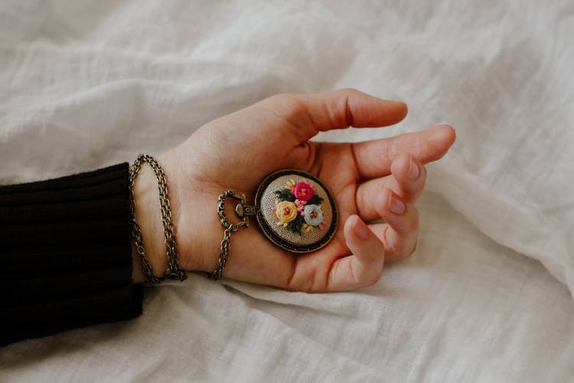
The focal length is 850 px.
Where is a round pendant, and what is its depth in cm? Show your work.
Pixel: (296, 211)
Endpoints: (265, 178), (327, 243)
Apparent size = √((327 − 265)² + (243 − 178)²) = 90 px
True size ≈ 4.8 cm
Depth = focal length × true size / apparent size = 850 × 4.8 / 90 = 45.3 cm
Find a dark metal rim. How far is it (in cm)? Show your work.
Pixel: (278, 238)
Endpoints: (265, 178), (321, 247)
Apparent size = √((321 − 265)² + (247 − 178)²) = 89 px
True size ≈ 4.8 cm
Depth = focal length × true size / apparent size = 850 × 4.8 / 89 = 45.8 cm
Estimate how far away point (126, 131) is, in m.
0.49
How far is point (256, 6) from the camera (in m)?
0.52
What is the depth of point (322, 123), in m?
0.46
